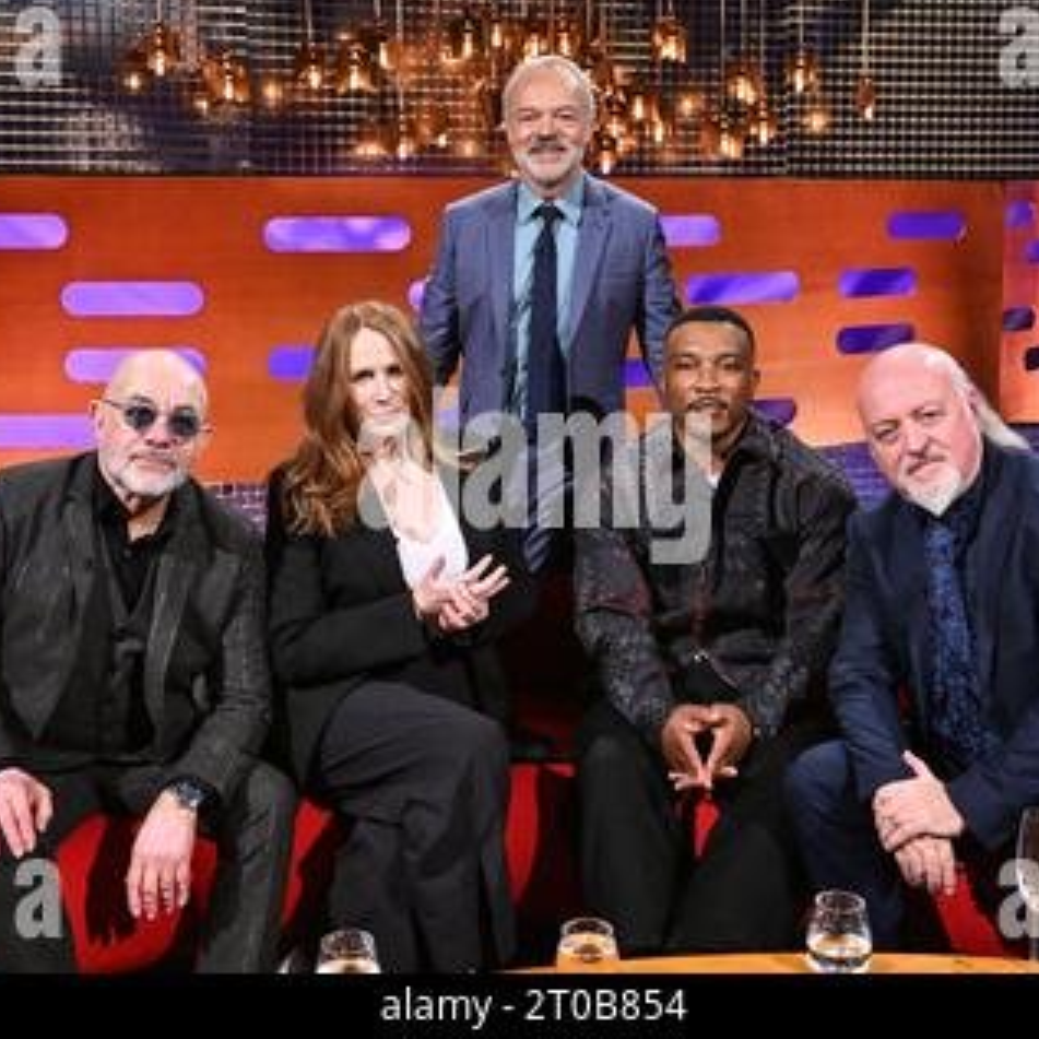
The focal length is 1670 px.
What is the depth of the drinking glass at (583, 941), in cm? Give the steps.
Endpoints: (555, 951), (619, 951)
Actual span ≈ 8.3 cm
Apparent span = 619 − 555 = 64 px
Depth = focal length × actual span ÷ apparent span = 1670 × 8.3 ÷ 64 = 216.6 cm
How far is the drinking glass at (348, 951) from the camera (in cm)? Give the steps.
Endpoints: (314, 966), (380, 966)
Actual span ≈ 7.9 cm
Apparent span = 380 − 314 = 66 px
Depth = focal length × actual span ÷ apparent span = 1670 × 7.9 ÷ 66 = 199.9 cm
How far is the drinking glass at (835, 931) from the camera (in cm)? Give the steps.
Endpoints: (839, 889), (839, 972)
Actual span ≈ 10.5 cm
Apparent span = 972 − 889 = 83 px
Depth = focal length × actual span ÷ apparent span = 1670 × 10.5 ÷ 83 = 211.3 cm
